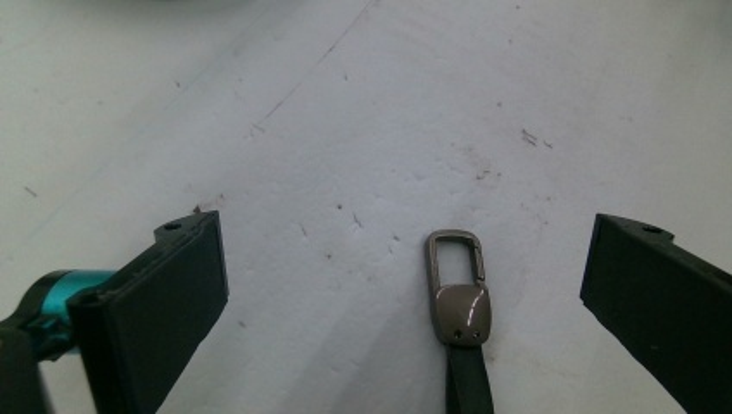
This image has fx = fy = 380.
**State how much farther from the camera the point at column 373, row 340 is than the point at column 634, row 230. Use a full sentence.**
Depth-wise, the point at column 373, row 340 exceeds the point at column 634, row 230 by 4.9 cm.

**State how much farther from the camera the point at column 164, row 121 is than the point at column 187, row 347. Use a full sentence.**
Depth-wise, the point at column 164, row 121 exceeds the point at column 187, row 347 by 7.3 cm.

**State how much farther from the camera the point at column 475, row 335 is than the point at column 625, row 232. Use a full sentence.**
Depth-wise, the point at column 475, row 335 exceeds the point at column 625, row 232 by 4.7 cm.

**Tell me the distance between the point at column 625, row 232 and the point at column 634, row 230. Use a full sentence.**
Measured point to point, the point at column 625, row 232 and the point at column 634, row 230 are 0.2 cm apart.

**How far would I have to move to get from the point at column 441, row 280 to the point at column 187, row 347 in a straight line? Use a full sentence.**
The point at column 441, row 280 and the point at column 187, row 347 sit about 9.4 cm from each other.

